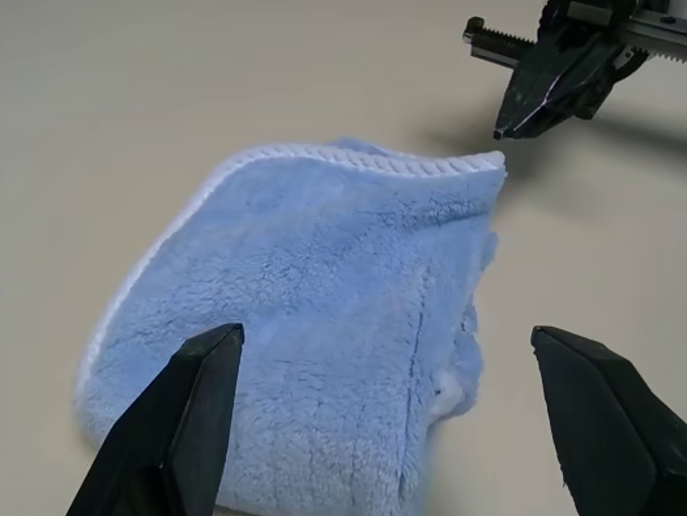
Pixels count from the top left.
pixel column 218, row 433 depth (inches): 4
the towel at column 311, row 329 depth (inches): 7
pixel column 239, row 297 depth (inches): 8
pixel column 566, row 322 depth (inches): 9
pixel column 308, row 453 depth (inches): 6
pixel column 257, row 388 depth (inches): 7
camera range gap pixel column 252, row 286 over pixel column 655, row 412 (inches): 5
pixel column 218, row 433 to pixel column 239, row 297 dist (inches): 4
